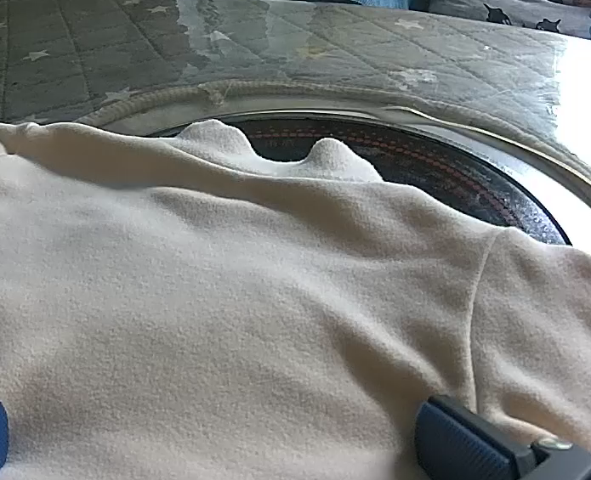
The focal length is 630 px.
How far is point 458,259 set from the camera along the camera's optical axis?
19.1 cm

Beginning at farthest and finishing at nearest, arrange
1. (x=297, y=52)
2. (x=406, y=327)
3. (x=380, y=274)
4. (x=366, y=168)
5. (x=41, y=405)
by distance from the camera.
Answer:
(x=297, y=52) → (x=366, y=168) → (x=380, y=274) → (x=406, y=327) → (x=41, y=405)

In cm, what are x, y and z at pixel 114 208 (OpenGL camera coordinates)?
(-6.7, 1.2, -22.8)

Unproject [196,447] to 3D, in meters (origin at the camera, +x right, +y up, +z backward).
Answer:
(-0.022, -0.049, -0.141)

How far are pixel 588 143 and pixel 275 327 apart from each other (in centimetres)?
21.2

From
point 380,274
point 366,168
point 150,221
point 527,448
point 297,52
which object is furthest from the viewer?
point 297,52

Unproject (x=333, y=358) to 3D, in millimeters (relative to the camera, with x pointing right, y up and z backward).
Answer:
(11, -32, -169)

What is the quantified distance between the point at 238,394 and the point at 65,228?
100mm

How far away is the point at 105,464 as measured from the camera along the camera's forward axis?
0.136 m

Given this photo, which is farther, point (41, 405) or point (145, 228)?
point (145, 228)

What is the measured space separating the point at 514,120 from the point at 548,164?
0.044 m

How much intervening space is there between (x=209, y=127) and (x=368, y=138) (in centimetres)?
7.7

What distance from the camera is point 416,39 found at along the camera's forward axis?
0.427 m

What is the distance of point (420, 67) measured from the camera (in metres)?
0.380

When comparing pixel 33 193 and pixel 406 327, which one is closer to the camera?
pixel 406 327

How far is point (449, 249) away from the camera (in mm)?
196

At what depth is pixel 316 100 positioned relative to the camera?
1.122 feet

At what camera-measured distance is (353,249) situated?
0.207 meters

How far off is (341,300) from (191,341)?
0.047m

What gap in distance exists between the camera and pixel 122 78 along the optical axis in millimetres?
379

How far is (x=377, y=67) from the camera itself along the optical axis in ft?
1.248

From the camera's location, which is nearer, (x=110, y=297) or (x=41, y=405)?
(x=41, y=405)

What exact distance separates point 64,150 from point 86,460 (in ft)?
0.543
